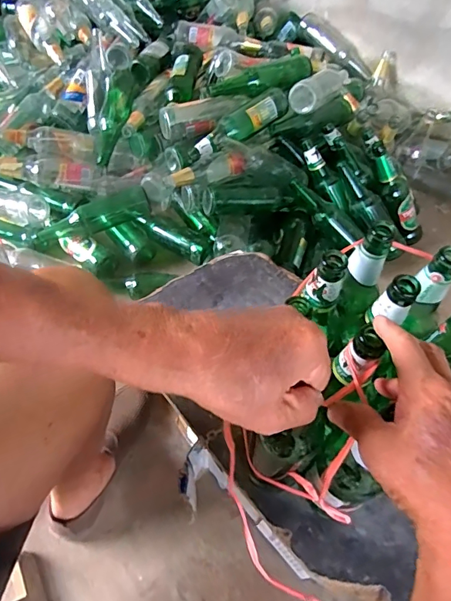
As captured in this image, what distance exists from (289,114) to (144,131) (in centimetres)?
36.2

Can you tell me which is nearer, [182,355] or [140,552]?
[182,355]

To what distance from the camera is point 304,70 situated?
3.490 ft

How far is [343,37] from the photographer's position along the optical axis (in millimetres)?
1327

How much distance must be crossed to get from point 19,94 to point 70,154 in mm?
294

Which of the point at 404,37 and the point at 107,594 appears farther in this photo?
the point at 404,37

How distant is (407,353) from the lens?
32.2cm

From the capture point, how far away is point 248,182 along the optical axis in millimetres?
992

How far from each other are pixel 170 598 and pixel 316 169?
89.2 centimetres

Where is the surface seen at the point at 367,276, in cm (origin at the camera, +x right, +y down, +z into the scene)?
(15.7, -2.8, 48.5)

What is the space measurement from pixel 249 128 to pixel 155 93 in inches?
13.26

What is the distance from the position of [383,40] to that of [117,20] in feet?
2.56

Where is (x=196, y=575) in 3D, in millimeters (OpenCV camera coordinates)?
(-47, 434, 706)

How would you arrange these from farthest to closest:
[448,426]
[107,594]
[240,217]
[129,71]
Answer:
[129,71] > [240,217] > [107,594] > [448,426]

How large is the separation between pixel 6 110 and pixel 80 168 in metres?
0.34

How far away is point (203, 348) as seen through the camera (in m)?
0.25

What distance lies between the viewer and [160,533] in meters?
0.73

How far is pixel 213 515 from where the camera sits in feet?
2.44

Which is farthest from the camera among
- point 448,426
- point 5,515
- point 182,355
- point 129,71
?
point 129,71

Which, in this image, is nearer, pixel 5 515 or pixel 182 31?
pixel 5 515

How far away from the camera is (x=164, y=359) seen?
0.775ft

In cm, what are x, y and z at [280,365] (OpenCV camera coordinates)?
(3.2, 3.8, 26.1)

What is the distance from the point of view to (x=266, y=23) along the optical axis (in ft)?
4.35
